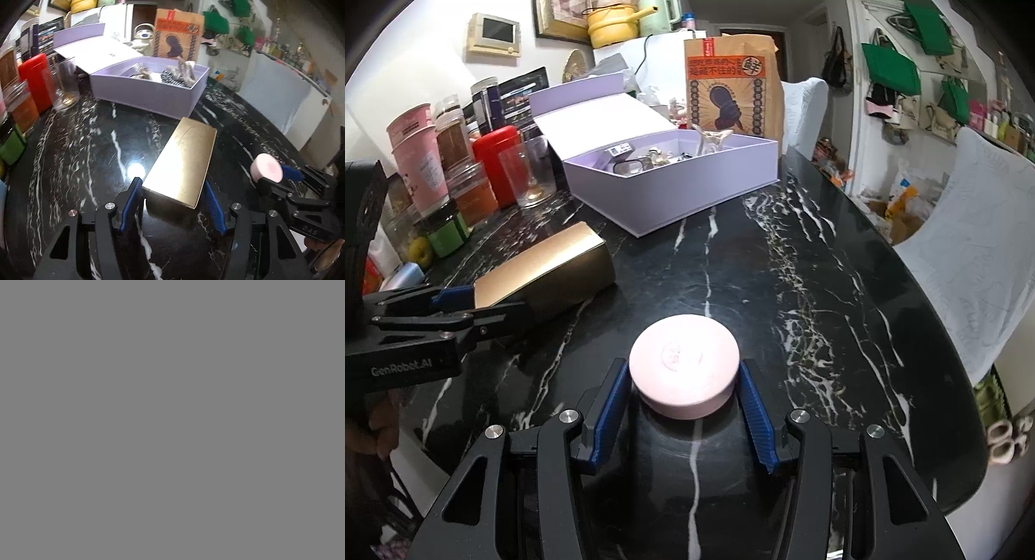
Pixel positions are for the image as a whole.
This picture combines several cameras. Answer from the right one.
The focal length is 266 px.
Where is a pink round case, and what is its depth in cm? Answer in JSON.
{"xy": [685, 371], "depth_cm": 10.7}
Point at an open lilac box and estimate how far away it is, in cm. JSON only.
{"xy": [673, 181], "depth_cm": 23.0}
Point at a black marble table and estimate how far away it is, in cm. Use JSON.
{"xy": [820, 267], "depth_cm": 18.4}
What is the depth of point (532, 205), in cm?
36.2
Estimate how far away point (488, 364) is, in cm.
14.2
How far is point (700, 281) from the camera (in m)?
0.185
